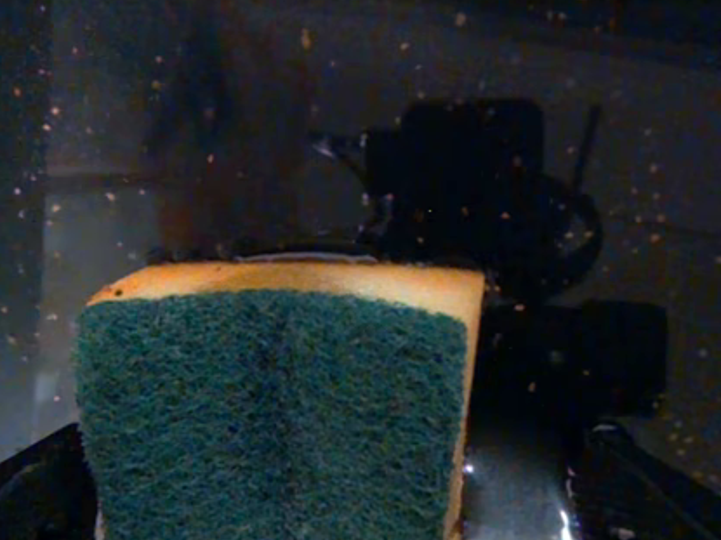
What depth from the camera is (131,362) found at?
0.075m

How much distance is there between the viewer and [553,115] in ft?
0.292

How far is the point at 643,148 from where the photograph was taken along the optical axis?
88 millimetres

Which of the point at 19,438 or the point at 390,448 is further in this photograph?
the point at 19,438

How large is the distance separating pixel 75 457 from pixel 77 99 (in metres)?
0.061

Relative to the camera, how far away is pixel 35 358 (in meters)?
0.107

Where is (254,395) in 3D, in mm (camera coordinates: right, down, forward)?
(-14, 17, 75)

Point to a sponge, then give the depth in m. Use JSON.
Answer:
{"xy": [271, 422], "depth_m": 0.076}

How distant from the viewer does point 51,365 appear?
0.107m

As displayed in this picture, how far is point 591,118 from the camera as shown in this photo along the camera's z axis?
0.089 m

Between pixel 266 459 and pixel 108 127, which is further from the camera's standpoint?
pixel 108 127

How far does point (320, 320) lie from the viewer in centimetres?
7.2

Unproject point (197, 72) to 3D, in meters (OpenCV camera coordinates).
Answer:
(-0.028, -0.034, 0.094)

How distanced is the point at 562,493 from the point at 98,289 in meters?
0.091

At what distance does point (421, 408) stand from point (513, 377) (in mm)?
31

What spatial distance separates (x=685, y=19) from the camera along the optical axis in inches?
3.36

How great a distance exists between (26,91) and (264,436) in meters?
0.076

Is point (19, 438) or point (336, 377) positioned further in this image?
point (19, 438)
